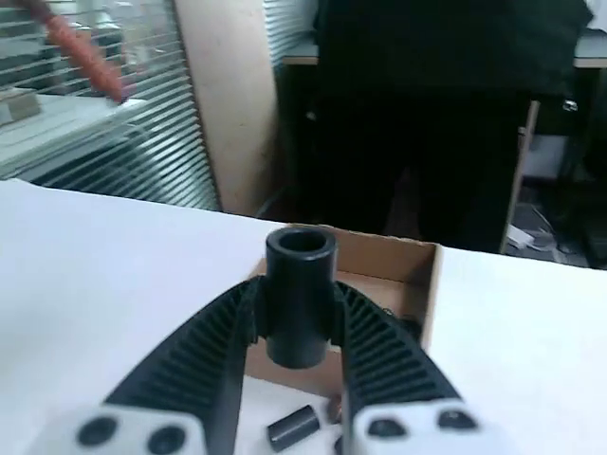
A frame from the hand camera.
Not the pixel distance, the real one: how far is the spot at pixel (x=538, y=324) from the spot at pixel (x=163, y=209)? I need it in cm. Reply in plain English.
~47.3 centimeters

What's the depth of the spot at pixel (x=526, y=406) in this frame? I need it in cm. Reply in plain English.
It's about 31.0 centimeters away.

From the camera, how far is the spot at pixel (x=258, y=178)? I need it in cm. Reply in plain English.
About 145.9 centimeters.

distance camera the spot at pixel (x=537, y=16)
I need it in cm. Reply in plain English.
Close to 61.7 centimeters.

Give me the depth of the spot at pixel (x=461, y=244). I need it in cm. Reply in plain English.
Close to 86.0 centimeters.

